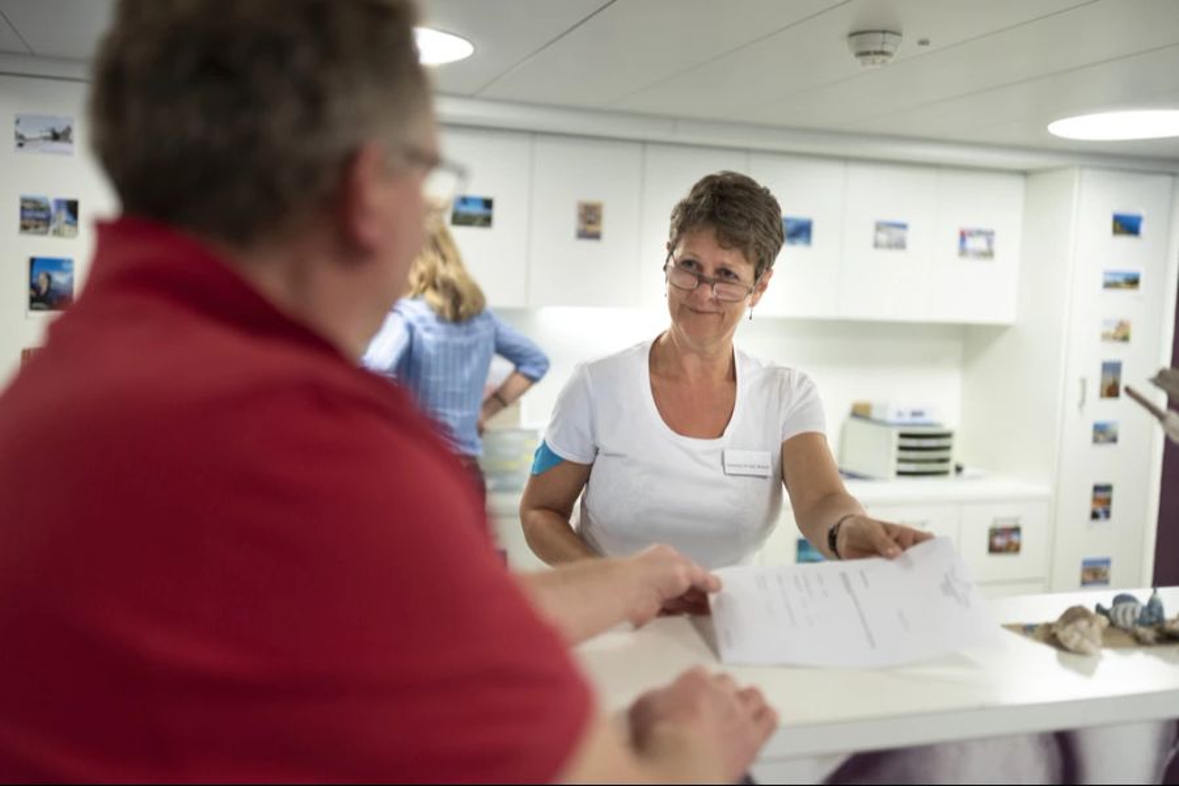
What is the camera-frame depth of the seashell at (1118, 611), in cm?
138.7
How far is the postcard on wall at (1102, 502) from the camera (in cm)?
444.9
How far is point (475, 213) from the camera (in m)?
3.801
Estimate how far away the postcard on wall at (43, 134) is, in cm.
327.1
